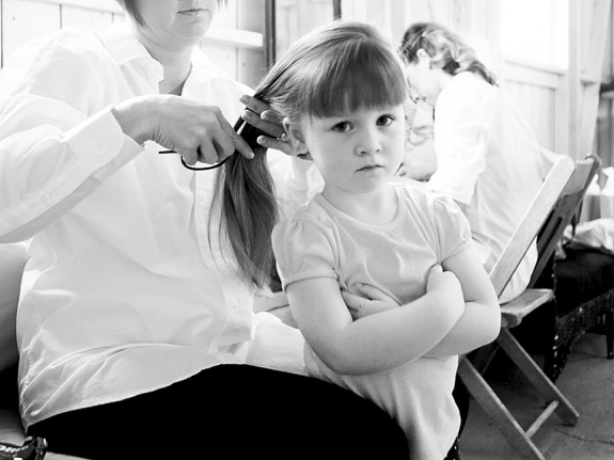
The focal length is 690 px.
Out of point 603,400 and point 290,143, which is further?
point 603,400

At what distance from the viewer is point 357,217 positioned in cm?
97

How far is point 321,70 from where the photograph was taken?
0.90 meters

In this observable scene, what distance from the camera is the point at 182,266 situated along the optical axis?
3.31 feet

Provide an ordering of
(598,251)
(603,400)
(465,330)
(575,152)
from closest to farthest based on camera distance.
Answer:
(465,330) → (603,400) → (598,251) → (575,152)

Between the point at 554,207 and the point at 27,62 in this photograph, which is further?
the point at 554,207

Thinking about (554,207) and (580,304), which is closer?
(554,207)

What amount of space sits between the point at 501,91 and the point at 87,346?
71.9 inches

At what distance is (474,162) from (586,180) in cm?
36

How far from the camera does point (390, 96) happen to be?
2.95ft

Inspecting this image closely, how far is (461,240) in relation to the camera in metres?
1.01

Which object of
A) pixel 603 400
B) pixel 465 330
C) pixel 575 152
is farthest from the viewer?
pixel 575 152

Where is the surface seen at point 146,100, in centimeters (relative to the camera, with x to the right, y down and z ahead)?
(-19, -16, 84)

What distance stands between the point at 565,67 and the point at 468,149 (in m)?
2.44

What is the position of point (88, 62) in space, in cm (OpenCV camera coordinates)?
(-31, -24, 100)

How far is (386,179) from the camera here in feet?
3.11

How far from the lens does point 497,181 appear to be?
2.34 m

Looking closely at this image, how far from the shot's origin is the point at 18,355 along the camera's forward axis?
1.09 meters

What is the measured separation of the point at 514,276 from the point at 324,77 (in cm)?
136

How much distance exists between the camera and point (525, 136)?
2.48 meters

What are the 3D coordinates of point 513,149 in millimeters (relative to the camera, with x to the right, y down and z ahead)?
(718, -279, 2368)

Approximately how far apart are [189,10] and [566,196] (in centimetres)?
138

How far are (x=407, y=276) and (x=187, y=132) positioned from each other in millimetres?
352
